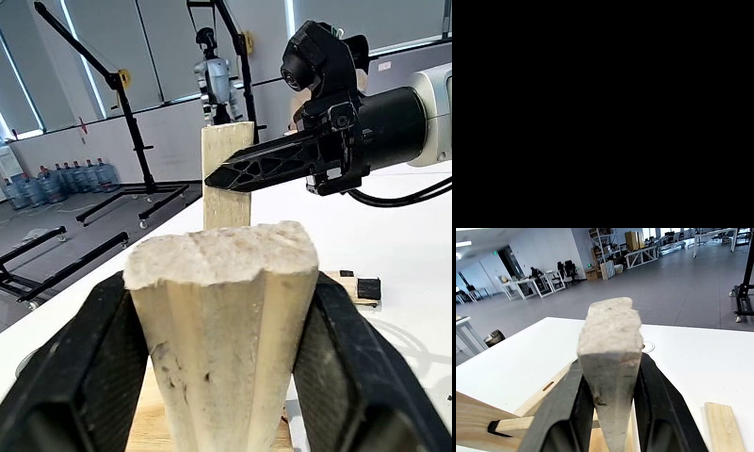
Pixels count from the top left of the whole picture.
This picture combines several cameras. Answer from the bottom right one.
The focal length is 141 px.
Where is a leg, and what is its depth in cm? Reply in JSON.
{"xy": [611, 349], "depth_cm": 5.7}
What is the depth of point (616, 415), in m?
0.08
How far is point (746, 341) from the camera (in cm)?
30.0
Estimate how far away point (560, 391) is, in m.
0.06
